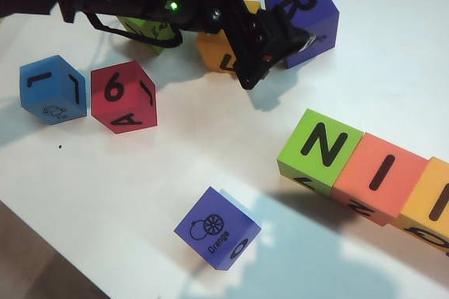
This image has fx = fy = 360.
Does a push to the left in the image carry the purple cube at (214, 227) toward or away from the green block at (315, 154)? -> away from
If the arm must grab whichever item is horizontally nearer the right edge of the image, which does it take, the purple cube at (214, 227) or the green block at (315, 154)? -> the green block
